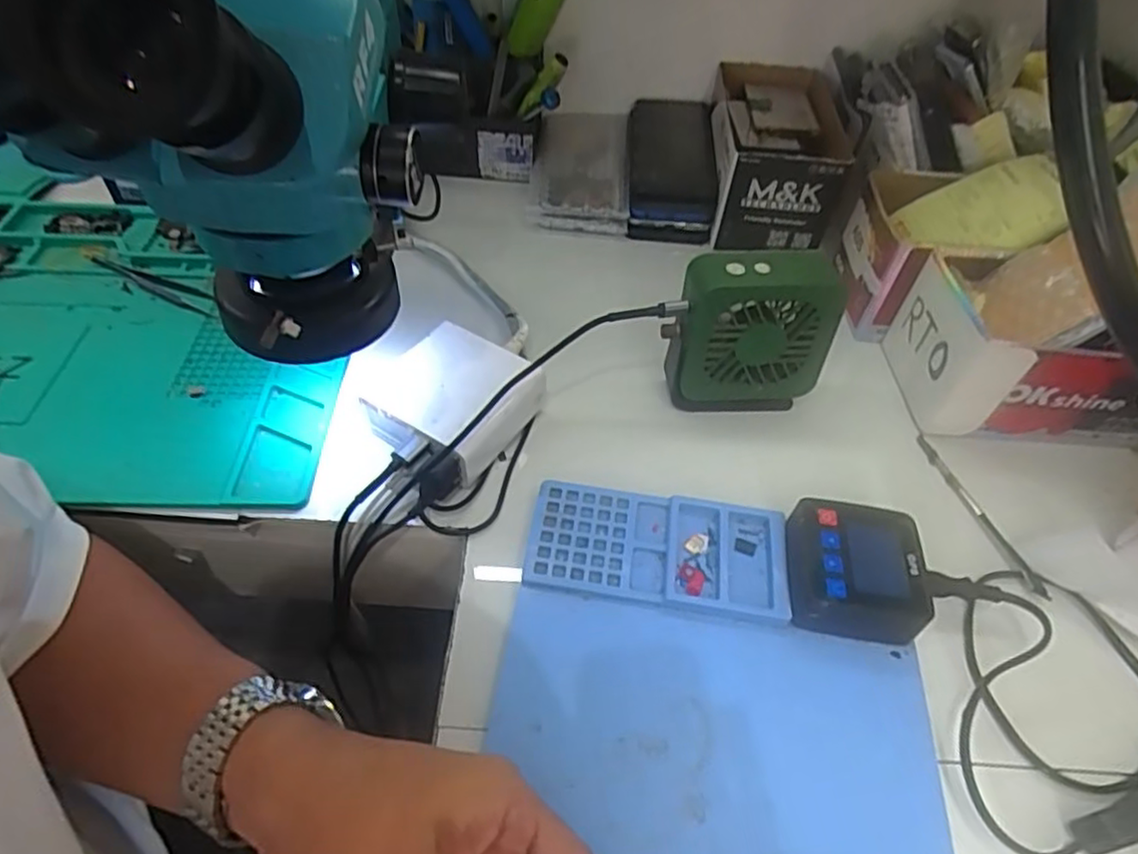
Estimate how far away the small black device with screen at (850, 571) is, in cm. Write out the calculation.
Edges: (786, 571), (927, 572)
Physical size ≈ 8.0 cm
Apparent size = √((927 - 786)² + (572 - 571)²) = 141 px
Focal length ≈ 680 px
Distance from the camera = focal length · physical size / apparent size = 680 · 8.0 / 141 = 38.6 cm
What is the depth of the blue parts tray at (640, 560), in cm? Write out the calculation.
Edges: (529, 529), (786, 568)
Physical size ≈ 15.3 cm
Apparent size = √((786 - 529)² + (568 - 529)²) = 260 px
Distance from the camera = focal length · physical size / apparent size = 680 · 15.3 / 260 = 40.0 cm
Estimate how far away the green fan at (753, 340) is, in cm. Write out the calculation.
Edges: (661, 328), (838, 328)
Physical size ≈ 11.9 cm
Apparent size = 838 - 661 = 177 px
Distance from the camera = focal length · physical size / apparent size = 680 · 11.9 / 177 = 45.7 cm
